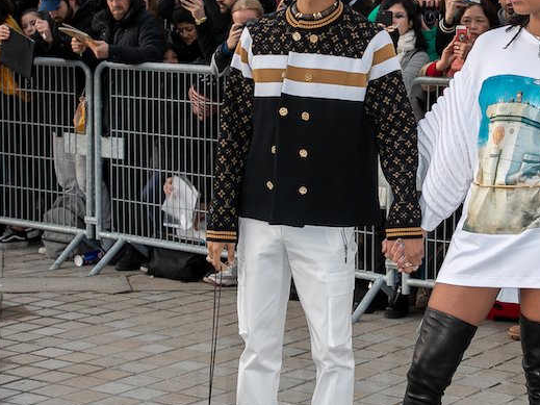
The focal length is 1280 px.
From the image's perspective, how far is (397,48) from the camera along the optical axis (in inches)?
330

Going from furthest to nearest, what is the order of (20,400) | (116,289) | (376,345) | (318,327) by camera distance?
(116,289) → (376,345) → (20,400) → (318,327)

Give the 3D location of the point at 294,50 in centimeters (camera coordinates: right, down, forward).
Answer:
(9, -55, 463)

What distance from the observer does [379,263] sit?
27.4 feet

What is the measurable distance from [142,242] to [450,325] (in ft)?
17.4

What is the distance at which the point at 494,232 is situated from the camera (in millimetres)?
4218

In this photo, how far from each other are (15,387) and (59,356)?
2.07 ft

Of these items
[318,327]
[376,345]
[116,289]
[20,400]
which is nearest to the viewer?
[318,327]

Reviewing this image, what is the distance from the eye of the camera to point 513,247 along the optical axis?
4.20 metres

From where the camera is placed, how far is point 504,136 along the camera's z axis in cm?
425

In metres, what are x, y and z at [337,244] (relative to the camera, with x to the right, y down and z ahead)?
(0.25, 0.15, 4.68)

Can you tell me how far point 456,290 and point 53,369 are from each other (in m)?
3.18

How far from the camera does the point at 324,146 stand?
183 inches

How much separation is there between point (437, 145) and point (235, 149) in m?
0.77

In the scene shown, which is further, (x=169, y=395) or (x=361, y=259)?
(x=361, y=259)

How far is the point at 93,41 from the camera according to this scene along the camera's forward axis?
9.05 m

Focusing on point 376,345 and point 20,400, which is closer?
point 20,400

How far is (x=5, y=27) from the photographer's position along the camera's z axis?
31.9 ft

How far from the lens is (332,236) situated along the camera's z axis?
4.68 meters

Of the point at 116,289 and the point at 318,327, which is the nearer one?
the point at 318,327

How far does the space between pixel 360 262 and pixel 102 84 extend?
96.8 inches

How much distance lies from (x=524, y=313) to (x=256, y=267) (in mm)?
1045

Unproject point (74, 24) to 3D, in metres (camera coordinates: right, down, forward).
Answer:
(-1.55, -1.41, 10.22)
